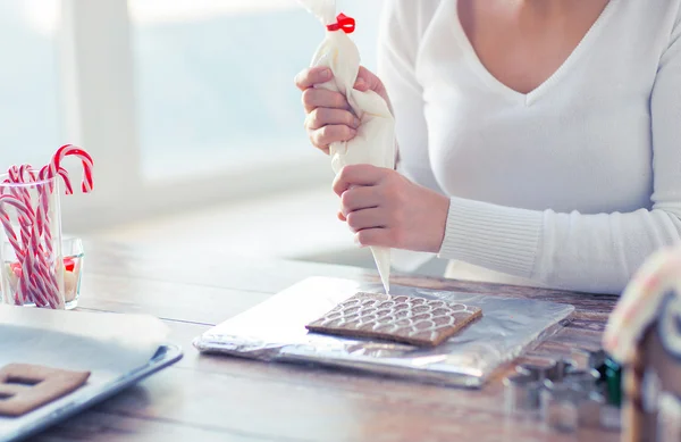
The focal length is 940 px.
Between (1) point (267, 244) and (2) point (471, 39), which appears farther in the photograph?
(1) point (267, 244)

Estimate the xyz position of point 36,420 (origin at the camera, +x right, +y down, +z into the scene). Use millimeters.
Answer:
(-273, 179, 842)

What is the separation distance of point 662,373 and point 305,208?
7.15 feet

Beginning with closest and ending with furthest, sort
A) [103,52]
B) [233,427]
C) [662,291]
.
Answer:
[662,291]
[233,427]
[103,52]

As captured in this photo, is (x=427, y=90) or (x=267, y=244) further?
(x=267, y=244)

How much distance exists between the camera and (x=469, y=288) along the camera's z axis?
1.30 m

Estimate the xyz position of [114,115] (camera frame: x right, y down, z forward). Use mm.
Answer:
(-577, -269, 2387)

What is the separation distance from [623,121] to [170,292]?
71 cm

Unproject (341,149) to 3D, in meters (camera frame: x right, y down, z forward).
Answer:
(0.00, -0.09, 1.23)

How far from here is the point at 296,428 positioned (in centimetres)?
84

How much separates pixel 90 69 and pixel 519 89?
1.25 m

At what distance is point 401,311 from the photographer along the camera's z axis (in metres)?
1.10

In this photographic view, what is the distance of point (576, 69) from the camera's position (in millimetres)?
1417

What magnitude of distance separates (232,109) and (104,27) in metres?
0.54

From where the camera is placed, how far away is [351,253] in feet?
8.82

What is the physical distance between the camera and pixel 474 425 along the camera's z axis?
84 cm

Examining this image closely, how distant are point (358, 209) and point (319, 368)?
0.99 feet

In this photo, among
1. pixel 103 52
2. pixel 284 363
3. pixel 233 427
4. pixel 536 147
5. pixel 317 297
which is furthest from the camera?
pixel 103 52

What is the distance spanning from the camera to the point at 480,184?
5.01 feet

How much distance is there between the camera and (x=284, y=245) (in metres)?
2.55

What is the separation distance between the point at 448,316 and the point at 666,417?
364 mm

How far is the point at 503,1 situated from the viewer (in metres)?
1.53

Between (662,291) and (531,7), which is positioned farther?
(531,7)
